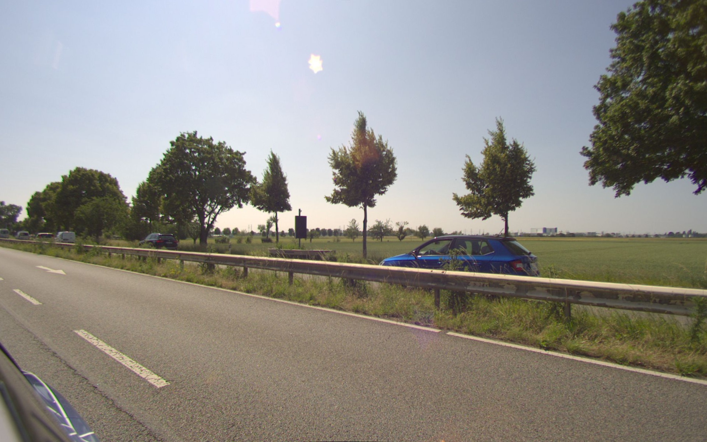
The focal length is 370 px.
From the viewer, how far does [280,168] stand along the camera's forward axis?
114ft

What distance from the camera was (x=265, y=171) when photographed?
3459cm

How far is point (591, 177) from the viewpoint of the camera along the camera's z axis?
1615 centimetres

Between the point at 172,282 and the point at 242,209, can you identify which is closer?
the point at 172,282

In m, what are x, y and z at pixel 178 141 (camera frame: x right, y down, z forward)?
(-17.17, -7.71, 37.13)

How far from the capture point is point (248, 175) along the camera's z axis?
135 ft

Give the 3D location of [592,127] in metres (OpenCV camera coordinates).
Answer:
(12.08, -4.40, 18.14)

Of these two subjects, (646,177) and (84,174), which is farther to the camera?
(84,174)

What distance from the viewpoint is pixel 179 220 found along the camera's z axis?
48.3 metres

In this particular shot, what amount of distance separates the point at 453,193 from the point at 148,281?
15817 mm

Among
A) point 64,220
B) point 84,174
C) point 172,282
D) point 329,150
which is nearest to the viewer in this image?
point 172,282

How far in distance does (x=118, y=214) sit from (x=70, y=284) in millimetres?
61407

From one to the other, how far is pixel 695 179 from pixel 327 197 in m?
19.4

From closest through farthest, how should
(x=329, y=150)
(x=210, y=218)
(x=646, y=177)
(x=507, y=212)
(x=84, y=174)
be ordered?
(x=646, y=177) < (x=507, y=212) < (x=329, y=150) < (x=210, y=218) < (x=84, y=174)

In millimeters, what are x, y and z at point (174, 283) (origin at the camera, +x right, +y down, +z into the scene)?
(-4966, 1758, 10509)

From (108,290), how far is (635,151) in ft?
60.9

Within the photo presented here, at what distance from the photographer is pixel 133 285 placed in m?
10.1

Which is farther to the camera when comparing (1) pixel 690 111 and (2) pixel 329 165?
(2) pixel 329 165

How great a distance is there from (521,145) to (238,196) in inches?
1153

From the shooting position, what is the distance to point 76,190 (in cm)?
6780

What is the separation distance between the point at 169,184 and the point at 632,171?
34.4 metres

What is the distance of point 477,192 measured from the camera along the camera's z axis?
21.7 metres

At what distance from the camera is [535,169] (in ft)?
66.1
